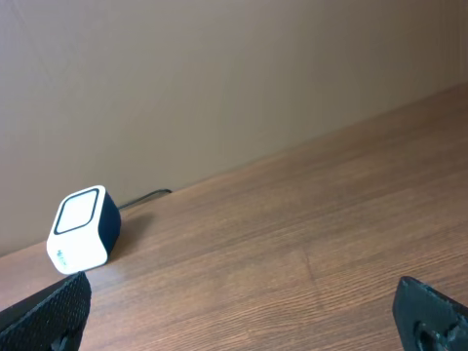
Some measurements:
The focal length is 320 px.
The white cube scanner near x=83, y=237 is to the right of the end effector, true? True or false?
false

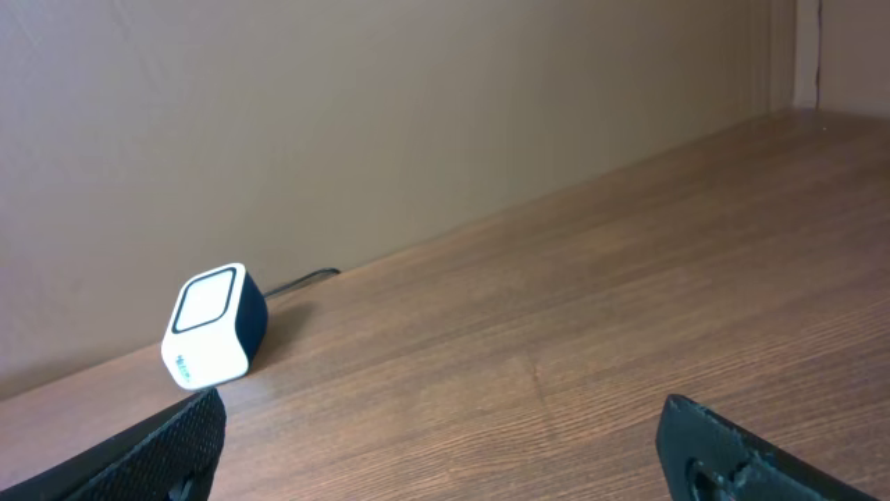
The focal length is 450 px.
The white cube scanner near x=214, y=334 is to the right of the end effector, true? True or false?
false

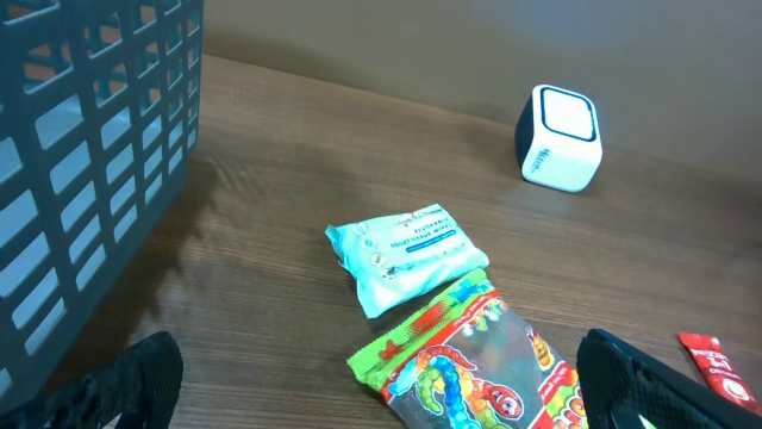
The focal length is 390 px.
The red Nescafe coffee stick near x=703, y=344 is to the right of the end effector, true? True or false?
true

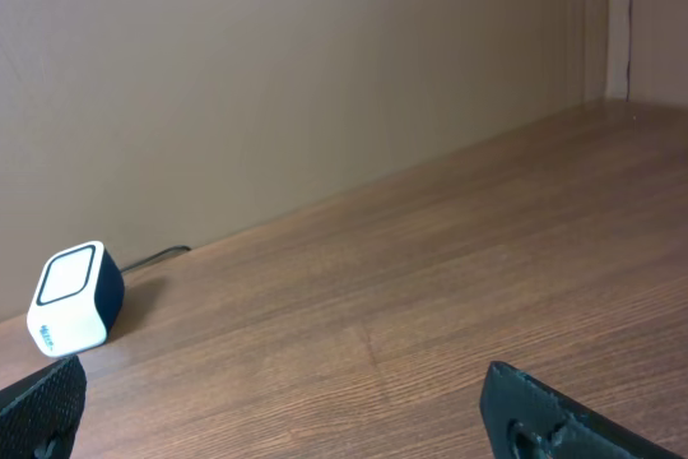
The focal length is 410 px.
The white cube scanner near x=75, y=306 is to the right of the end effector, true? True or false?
false

